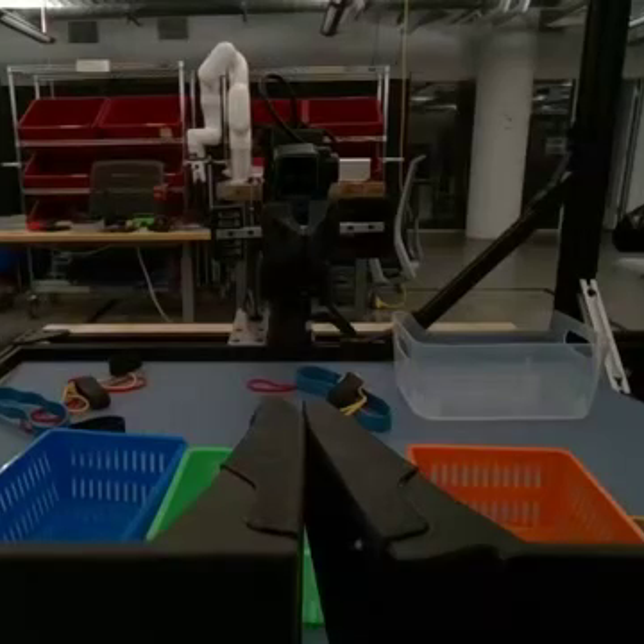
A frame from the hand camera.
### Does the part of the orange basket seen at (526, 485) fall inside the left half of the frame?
No

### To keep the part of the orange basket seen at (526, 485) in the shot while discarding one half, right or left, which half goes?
Left

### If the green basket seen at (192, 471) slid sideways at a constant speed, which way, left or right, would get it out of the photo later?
Right

